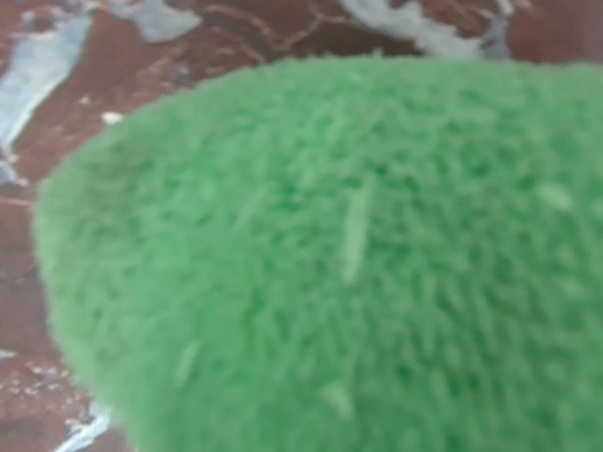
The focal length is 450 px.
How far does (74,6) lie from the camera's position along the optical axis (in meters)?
0.085

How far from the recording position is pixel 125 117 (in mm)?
92

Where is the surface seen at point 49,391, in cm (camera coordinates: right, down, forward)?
(-6.0, 3.7, 13.7)

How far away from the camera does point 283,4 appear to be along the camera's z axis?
0.249ft

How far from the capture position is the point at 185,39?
83mm

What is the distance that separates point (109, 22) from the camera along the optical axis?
0.085m

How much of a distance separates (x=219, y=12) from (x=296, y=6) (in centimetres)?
1.3

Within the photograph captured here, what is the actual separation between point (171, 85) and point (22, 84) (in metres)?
0.028

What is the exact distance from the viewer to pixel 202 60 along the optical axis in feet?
0.277

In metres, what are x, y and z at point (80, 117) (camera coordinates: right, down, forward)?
(-0.040, -0.020, 0.096)

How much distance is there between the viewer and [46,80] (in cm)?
9.4

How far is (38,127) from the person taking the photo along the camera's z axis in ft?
0.325

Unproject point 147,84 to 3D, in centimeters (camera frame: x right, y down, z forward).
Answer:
(-2.7, -2.5, 8.9)

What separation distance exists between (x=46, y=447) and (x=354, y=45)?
0.434 ft

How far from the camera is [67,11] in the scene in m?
0.086
